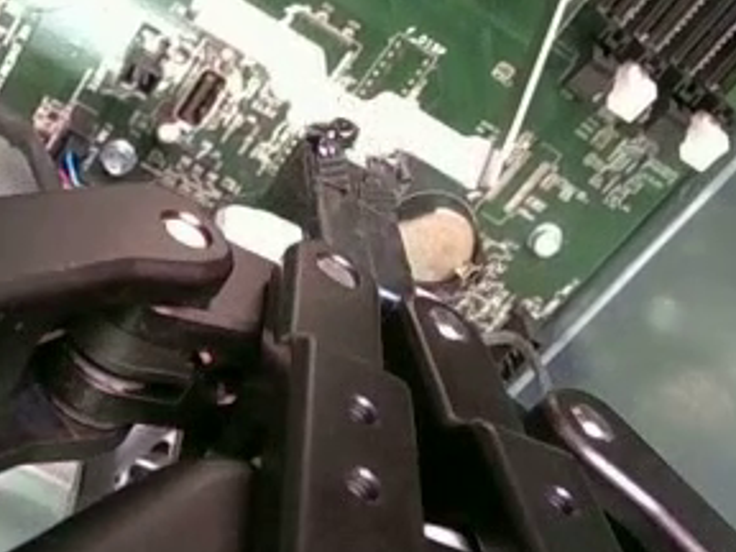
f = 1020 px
Of the spot at pixel <157, 407> and the spot at pixel <123, 159>, is the latter farther from the camera?
yes

Find the distance between the spot at pixel <629, 369> and the camera.
9.0 in

How far into the scene is the spot at pixel <6, 264>, counting from the camera?
3.6 in

Find the distance between the spot at pixel <402, 443> and the camera.
3.8 in

Report the point-to-point distance between the spot at pixel <123, 159> and the spot at pixel <402, 443>.
5.7 in

